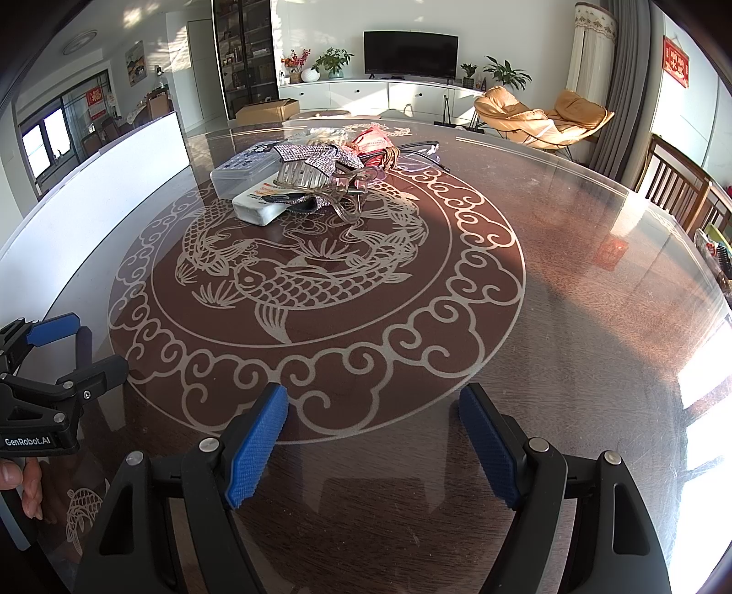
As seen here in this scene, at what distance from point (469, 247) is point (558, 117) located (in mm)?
2071

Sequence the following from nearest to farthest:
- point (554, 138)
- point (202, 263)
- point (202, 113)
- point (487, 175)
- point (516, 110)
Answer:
1. point (202, 263)
2. point (487, 175)
3. point (554, 138)
4. point (516, 110)
5. point (202, 113)

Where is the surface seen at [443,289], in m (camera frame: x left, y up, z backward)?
(-0.043, 0.014, -0.164)

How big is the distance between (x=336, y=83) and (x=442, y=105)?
1.04 meters

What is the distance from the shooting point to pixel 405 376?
0.13 metres

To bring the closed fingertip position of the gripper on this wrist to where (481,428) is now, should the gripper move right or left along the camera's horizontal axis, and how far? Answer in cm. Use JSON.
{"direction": "right", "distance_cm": 3.9}

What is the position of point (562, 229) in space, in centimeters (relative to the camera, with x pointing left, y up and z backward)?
(-18.0, 7.9, -21.2)

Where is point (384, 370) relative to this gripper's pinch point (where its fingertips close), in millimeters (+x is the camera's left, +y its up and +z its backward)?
(-5, 9, -3)

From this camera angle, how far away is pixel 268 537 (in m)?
0.08

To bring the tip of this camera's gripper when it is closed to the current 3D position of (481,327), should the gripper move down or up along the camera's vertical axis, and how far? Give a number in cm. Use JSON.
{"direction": "up", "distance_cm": 2.9}

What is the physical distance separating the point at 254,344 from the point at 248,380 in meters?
0.02

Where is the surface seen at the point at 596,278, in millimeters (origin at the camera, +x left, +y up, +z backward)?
(-183, 29, -174)

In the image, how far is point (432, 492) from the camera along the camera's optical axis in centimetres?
9.7

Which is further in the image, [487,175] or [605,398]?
[487,175]

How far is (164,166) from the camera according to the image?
0.29m

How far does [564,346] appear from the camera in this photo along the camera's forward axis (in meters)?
0.14

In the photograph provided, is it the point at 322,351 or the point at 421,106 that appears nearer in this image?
the point at 322,351

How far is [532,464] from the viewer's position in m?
0.06

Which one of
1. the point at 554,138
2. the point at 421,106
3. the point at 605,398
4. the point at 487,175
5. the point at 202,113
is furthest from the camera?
the point at 202,113

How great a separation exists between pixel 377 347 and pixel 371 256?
0.07 metres

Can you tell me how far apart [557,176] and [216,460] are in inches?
17.94

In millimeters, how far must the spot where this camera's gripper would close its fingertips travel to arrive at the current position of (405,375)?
17

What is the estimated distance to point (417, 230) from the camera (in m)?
0.20

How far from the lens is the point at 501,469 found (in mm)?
68

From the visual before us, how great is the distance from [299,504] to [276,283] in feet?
0.41

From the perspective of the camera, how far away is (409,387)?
0.415 feet
